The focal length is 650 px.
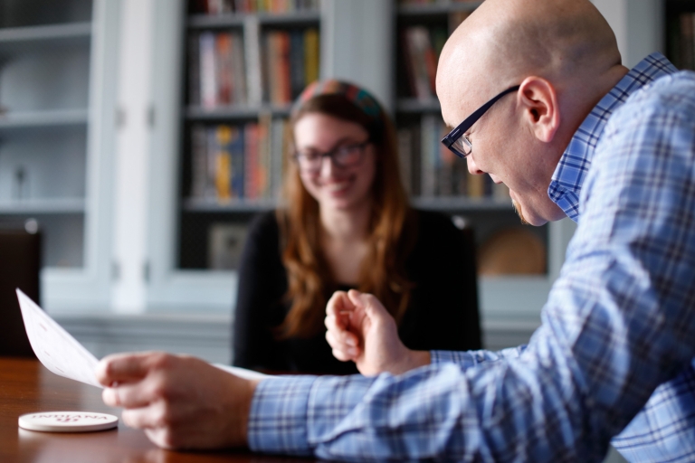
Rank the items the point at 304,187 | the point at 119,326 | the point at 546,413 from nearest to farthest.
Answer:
the point at 546,413
the point at 304,187
the point at 119,326

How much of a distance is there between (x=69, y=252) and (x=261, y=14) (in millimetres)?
1247

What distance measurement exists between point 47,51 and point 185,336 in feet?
4.65

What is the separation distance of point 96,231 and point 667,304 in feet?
7.65

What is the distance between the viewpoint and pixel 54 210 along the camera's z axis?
2.67m

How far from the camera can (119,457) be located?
57 centimetres

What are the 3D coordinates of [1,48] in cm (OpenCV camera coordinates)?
(-149, -79, 280)

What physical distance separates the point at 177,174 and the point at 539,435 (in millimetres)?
2159

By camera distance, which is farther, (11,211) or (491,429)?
(11,211)

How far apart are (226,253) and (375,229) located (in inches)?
34.9

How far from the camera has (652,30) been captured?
6.87 feet

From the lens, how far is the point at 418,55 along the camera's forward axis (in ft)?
7.68

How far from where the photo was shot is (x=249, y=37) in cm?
244

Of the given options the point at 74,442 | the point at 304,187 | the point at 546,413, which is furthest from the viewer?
the point at 304,187

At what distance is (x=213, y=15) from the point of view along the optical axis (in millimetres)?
2492

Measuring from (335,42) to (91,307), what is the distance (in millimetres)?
1359

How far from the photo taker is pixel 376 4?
2293mm

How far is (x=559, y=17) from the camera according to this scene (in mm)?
760

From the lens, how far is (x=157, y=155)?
246cm

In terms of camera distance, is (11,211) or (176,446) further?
(11,211)

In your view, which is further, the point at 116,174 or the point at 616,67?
the point at 116,174

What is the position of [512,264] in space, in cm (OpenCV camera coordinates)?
(60, 12, 235)

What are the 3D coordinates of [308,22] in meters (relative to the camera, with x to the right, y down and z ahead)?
(-0.15, -0.78, 2.43)
